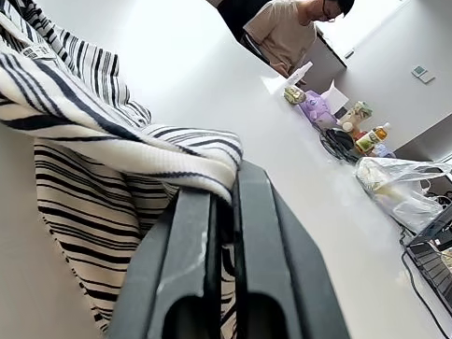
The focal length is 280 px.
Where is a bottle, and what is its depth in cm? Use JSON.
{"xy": [374, 137], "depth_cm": 111.9}
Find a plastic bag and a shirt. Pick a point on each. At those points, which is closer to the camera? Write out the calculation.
Plastic bag: pixel (392, 180), depth ≈ 83.1 cm
Shirt: pixel (284, 40), depth ≈ 170.2 cm
Comparison: 83.1 < 170.2
Answer: plastic bag
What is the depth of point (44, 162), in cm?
17.3
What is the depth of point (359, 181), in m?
0.881
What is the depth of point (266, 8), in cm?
160.1
